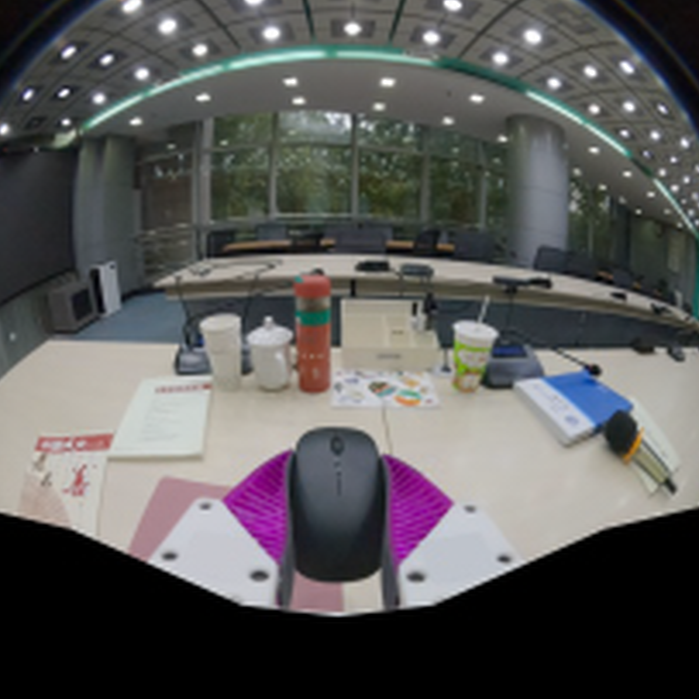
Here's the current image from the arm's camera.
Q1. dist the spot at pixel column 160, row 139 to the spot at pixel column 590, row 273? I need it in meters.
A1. roughly 7.48 m

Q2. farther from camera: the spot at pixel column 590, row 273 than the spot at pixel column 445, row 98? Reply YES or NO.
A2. YES

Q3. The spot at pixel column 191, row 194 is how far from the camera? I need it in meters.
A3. roughly 4.08 m

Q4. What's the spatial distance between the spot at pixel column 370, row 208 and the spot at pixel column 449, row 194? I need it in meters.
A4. roughly 1.51 m

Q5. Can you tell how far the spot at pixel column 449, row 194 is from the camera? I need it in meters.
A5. roughly 4.73 m

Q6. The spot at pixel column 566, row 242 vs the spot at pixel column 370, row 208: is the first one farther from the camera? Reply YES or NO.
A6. NO

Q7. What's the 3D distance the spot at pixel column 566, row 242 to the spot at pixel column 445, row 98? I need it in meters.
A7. roughly 2.64 m

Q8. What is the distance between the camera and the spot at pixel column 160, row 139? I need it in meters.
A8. roughly 3.45 m

